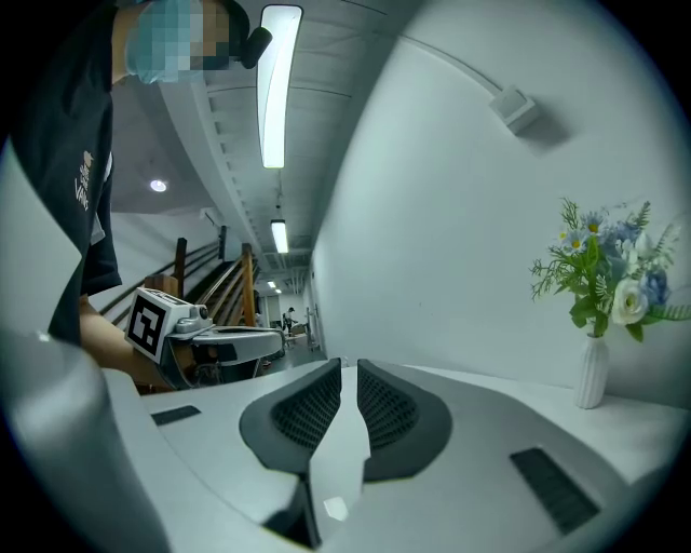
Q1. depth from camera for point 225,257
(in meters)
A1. 4.411 m.

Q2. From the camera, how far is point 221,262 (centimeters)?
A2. 439.2 cm.

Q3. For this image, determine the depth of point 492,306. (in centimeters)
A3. 33.6 cm.

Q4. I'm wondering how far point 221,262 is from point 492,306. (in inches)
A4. 234.4 in.

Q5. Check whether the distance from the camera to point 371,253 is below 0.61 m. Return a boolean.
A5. False

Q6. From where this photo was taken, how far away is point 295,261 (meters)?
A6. 4.150 m.

